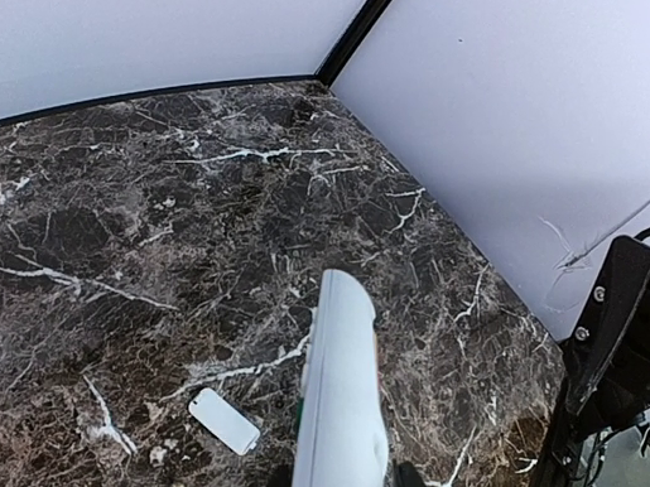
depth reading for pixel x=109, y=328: 32.5 cm
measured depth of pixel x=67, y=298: 31.9 cm
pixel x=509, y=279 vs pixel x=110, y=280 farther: pixel x=509, y=279
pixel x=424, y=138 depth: 80.3 cm
